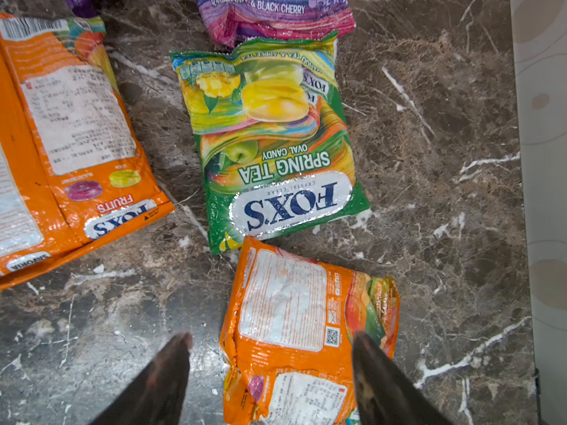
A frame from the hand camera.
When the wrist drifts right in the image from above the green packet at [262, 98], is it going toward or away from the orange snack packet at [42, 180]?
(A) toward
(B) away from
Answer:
B
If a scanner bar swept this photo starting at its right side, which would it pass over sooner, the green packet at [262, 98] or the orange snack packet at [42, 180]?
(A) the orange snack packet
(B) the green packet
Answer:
B
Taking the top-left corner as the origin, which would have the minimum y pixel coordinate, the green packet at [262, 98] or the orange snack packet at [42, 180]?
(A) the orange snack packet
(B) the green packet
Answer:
B
